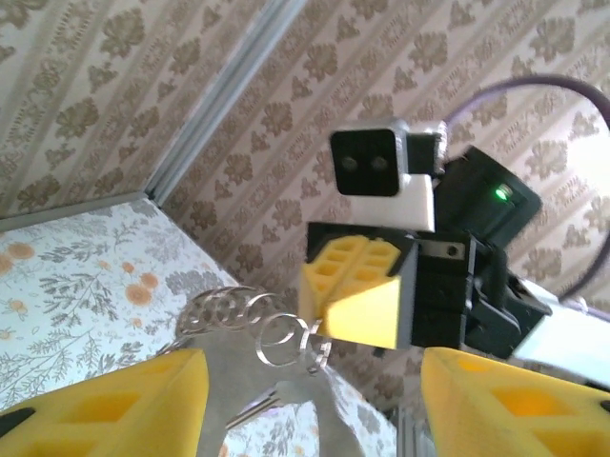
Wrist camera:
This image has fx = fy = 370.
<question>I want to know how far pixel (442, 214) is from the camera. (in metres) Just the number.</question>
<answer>0.274</answer>
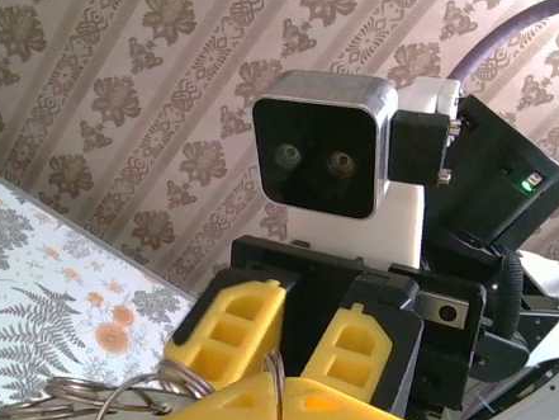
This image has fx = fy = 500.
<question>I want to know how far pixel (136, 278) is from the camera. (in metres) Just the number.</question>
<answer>0.663</answer>
